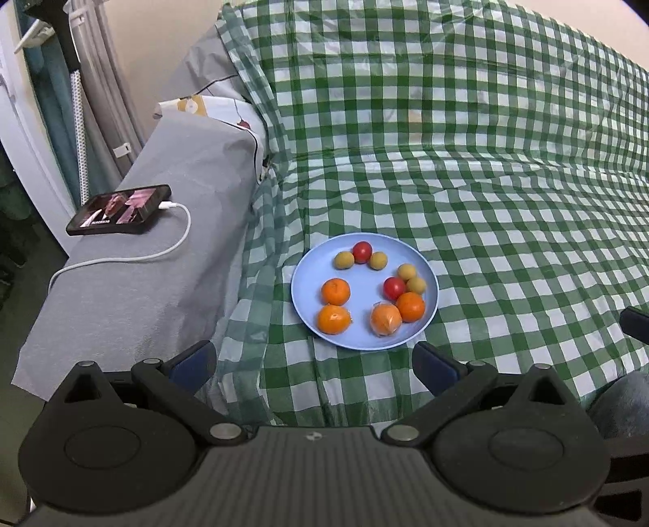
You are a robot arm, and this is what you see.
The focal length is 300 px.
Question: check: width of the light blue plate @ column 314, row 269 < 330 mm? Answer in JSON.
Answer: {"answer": true}

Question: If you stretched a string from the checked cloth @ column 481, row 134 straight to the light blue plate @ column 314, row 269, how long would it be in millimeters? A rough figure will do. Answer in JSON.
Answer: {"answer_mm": 562}

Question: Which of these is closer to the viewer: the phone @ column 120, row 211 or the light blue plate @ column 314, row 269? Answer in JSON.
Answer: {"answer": "phone"}

